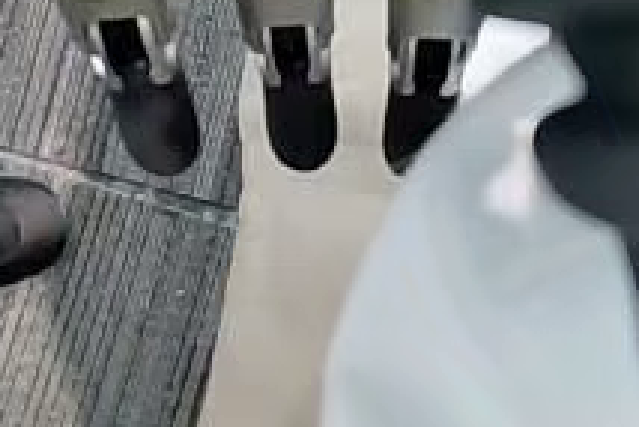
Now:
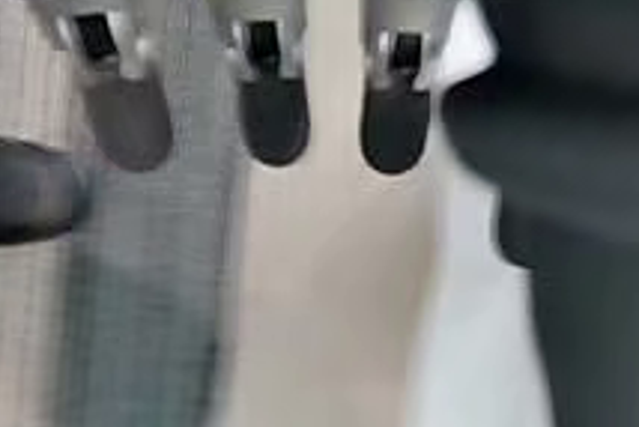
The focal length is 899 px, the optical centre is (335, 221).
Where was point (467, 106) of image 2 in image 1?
on the gripper
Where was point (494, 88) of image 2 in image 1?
on the gripper
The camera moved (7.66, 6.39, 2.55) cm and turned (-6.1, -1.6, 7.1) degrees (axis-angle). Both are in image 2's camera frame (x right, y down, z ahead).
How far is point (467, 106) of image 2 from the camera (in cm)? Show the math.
Same point in image 1: it moves with the camera, so can't triangulate
Depth by eye ≈ 7.4 cm
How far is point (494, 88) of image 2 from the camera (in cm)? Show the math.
Same point in image 1: it moves with the camera, so can't triangulate
Depth by eye ≈ 7.2 cm
